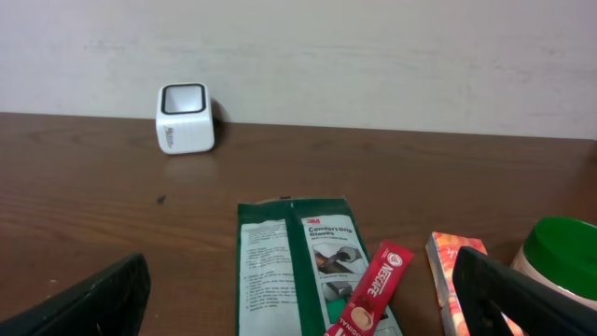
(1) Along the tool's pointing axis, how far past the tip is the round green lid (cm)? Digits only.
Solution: 11.6
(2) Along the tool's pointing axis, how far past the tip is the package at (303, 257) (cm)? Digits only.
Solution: 16.5
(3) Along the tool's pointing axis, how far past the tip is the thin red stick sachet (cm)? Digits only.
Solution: 11.5
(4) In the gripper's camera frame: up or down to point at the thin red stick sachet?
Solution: down
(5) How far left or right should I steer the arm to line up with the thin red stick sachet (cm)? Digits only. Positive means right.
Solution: +6.2
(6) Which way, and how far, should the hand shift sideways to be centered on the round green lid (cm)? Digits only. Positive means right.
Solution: +20.5
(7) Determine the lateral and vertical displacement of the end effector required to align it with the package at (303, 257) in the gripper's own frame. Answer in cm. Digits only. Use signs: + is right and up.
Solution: +0.7, -13.6
